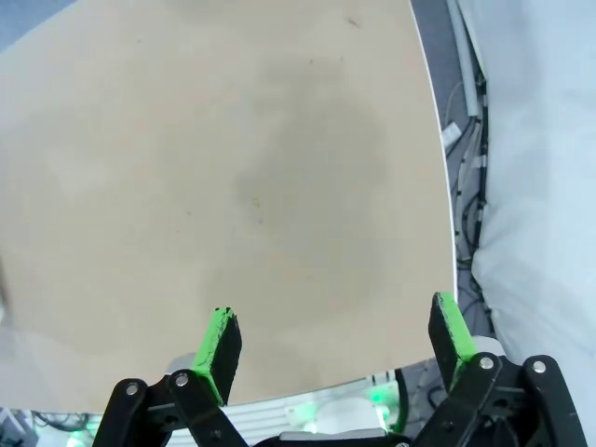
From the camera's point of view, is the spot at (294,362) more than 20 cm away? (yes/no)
yes
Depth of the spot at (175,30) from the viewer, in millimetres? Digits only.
290
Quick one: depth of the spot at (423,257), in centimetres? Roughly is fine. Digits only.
36
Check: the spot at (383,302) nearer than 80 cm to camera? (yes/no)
yes
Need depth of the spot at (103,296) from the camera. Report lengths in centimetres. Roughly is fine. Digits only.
35
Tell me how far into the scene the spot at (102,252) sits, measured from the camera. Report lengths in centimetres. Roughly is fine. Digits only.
34
